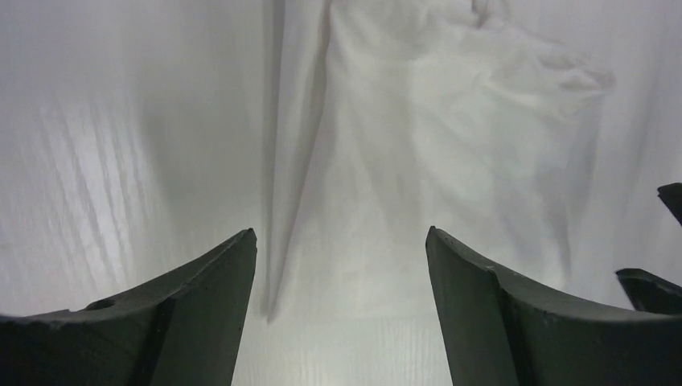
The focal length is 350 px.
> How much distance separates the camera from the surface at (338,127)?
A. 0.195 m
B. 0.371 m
A. 0.195 m
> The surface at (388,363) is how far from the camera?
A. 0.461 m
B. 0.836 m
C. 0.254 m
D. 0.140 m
C. 0.254 m
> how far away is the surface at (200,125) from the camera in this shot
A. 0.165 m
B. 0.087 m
A. 0.165 m
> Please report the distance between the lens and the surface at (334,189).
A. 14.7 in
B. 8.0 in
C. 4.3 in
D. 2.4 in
B. 8.0 in
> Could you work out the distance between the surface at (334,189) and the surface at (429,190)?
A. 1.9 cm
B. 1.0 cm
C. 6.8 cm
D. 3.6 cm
C. 6.8 cm
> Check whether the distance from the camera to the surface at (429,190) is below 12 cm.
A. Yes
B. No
B. No
